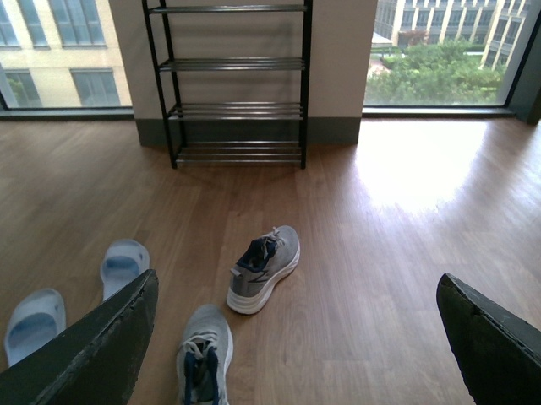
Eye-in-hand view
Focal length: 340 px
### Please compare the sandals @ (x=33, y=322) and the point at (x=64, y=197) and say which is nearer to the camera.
It's the sandals @ (x=33, y=322).

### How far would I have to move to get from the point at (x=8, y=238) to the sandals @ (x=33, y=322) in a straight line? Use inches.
The distance is about 15.0 in.

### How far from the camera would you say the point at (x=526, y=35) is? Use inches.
62.1 in from the camera.

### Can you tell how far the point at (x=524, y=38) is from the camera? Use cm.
158.4 cm.

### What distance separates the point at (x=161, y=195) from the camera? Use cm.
Depth: 107.6 cm.

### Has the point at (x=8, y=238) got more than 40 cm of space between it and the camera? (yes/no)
Yes.

